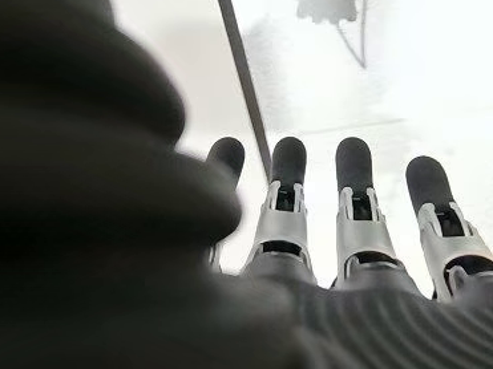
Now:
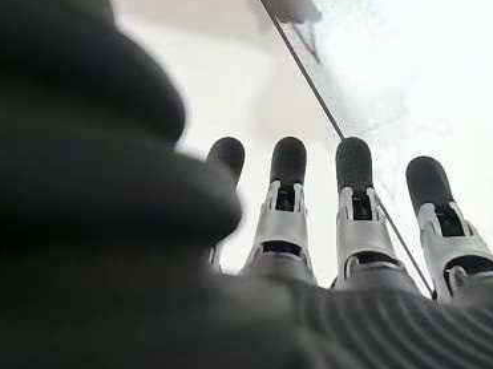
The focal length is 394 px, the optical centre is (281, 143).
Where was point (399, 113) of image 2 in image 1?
[324, 130]
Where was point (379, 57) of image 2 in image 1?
[319, 70]
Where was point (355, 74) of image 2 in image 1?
[293, 80]
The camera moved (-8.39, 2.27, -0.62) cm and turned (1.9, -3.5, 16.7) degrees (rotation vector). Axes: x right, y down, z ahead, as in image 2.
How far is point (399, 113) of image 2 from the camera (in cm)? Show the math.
Same point in image 1: (324, 130)
Lens distortion: small
With the camera's turn undone = (324, 130) rotated by (-1.9, 3.5, -16.7) degrees = (344, 127)
Parallax in x = 344 − 399 = -55 px
Pixels from centre = 344 − 281 = 63 px
Depth = (focal length × move right − pixels from centre × move ahead) ÷ parallax = (394 × (-8.39) − 63 × (-0.62)) ÷ (-55) = (-3305.66 − (-39.06)) ÷ (-55) = -3266.6 ÷ (-55) = 59.4 cm
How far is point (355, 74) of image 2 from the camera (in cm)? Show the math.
Same point in image 1: (293, 80)
Lens distortion: small
With the camera's turn undone = (293, 80) rotated by (-1.9, 3.5, -16.7) degrees = (300, 89)
Parallax in x = 300 − 355 = -55 px
Pixels from centre = 300 − 281 = 19 px
Depth = (focal length × move right − pixels from centre × move ahead) ÷ parallax = (394 × (-8.39) − 19 × (-0.62)) ÷ (-55) = (-3305.66 − (-11.78)) ÷ (-55) = -3293.88 ÷ (-55) = 59.9 cm
